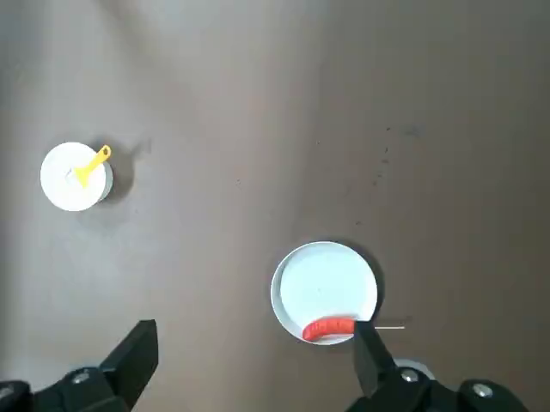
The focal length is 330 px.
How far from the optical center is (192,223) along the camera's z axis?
608mm

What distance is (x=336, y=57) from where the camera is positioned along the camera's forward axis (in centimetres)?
57.3

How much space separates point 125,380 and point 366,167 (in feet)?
1.732

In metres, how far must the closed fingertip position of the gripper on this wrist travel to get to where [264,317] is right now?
0.474

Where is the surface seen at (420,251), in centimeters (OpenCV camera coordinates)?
(25.2, 7.6, 57.9)

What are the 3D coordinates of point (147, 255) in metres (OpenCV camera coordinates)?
(-0.240, 0.089, 0.617)

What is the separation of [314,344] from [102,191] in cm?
46.7

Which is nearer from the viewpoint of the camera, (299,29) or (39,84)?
(299,29)

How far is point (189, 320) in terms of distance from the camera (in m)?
0.618

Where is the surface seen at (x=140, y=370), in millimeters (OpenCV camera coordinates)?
(-50, 60, 122)

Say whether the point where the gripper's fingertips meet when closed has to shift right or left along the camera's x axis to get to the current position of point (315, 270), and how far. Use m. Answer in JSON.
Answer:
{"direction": "right", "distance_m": 0.079}

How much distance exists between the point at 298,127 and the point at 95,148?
1.236ft

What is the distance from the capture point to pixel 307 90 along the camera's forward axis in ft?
1.903

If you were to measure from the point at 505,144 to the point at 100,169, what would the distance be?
69.7 centimetres

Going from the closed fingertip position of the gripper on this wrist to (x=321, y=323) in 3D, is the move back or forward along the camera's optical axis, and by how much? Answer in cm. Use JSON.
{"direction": "forward", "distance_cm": 42.1}

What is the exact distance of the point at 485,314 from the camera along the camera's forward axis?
0.576 m

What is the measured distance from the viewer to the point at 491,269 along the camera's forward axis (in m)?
0.571

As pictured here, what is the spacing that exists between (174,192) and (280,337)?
328mm

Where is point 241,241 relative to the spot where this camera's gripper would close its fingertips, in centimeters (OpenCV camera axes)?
(-5.3, 0.7, 44.7)

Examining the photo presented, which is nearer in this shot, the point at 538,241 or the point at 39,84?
the point at 538,241

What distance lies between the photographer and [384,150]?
1.887 feet

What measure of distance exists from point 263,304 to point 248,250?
103 mm

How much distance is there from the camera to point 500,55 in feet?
1.814

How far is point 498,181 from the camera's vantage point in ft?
1.847

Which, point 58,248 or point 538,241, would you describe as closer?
point 538,241
